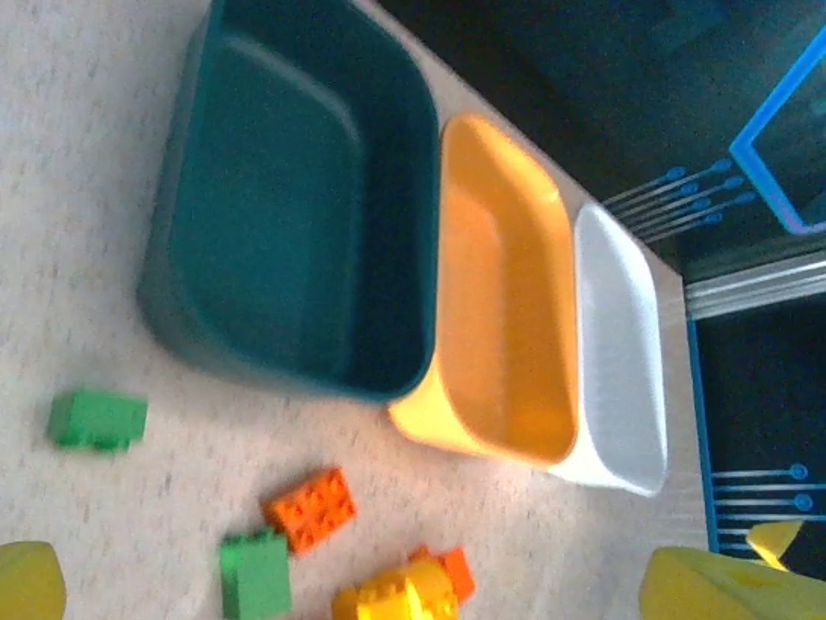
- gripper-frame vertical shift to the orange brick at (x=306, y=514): Down 14.5 cm
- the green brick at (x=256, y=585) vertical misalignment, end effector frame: Down 16.1 cm
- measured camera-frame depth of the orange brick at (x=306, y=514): 31.5 cm
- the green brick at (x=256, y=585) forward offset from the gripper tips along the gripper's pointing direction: 14.1 cm
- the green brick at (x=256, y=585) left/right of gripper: Left
